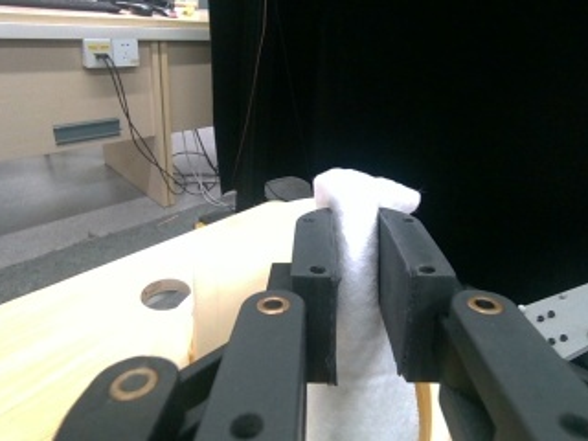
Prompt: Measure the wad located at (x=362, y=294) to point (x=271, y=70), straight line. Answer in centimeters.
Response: About 140.0 centimeters

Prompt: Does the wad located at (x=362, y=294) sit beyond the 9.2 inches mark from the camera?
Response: No

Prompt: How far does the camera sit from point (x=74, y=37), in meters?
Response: About 1.241 meters

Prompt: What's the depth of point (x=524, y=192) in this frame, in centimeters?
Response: About 82.2 centimeters

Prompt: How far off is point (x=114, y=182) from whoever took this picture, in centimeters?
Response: About 191.8 centimeters

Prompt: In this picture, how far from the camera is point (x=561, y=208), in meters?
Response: About 0.771 meters

